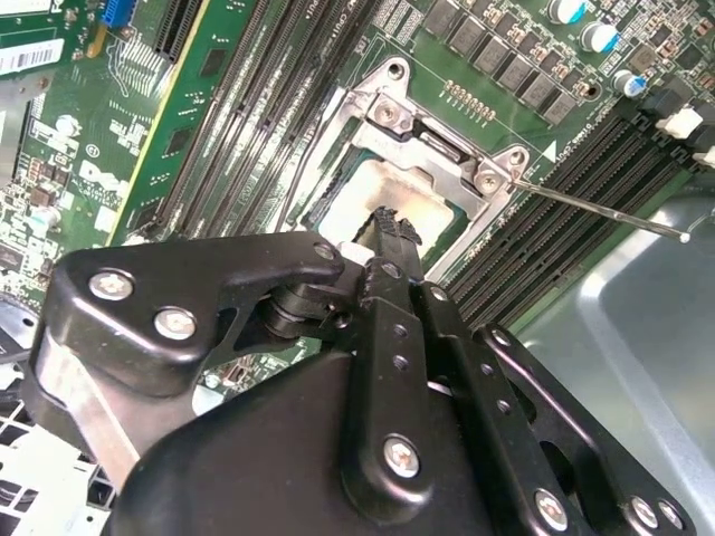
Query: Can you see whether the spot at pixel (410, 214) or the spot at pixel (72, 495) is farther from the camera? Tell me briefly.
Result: The spot at pixel (72, 495) is deeper.
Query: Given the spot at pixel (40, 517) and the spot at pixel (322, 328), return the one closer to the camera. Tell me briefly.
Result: The spot at pixel (322, 328), I think.
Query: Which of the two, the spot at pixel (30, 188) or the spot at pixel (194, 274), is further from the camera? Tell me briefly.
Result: It's the spot at pixel (30, 188).
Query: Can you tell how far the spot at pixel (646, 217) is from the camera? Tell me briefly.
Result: Approximately 7.0 inches.
